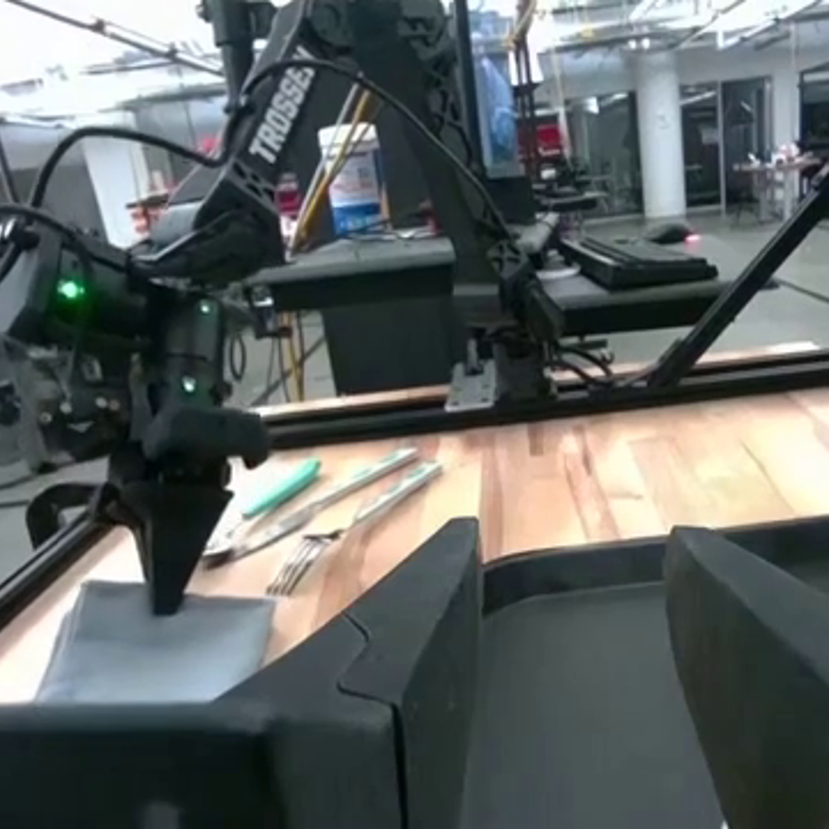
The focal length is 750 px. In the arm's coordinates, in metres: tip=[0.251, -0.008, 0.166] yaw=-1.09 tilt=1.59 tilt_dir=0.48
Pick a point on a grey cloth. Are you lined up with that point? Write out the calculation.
Grey cloth: pixel (134, 657)
Spot straight below the gripper: below the image
Offset right in the image ≈ -0.252 m
Offset up in the image ≈ 0.265 m
Image right, in the arm's axes = (cos(yaw), sin(yaw)) = (cos(-1.09), sin(-1.09)) = (0.462, -0.887)
Image up, in the arm's axes = (-sin(yaw), cos(yaw)) = (0.887, 0.462)
Move = offset right × image right + offset up × image up = -0.252 × (0.462, -0.887) + 0.265 × (0.887, 0.462) = (0.119, 0.346) m
Target = tip + move = (0.251, -0.008) + (0.119, 0.346) = (0.370, 0.338) m
Length of the move = √(0.119² + 0.346²) = 0.366 m
Lined up (within 0.02 m)? 0.366 ≥ 0.02, so no
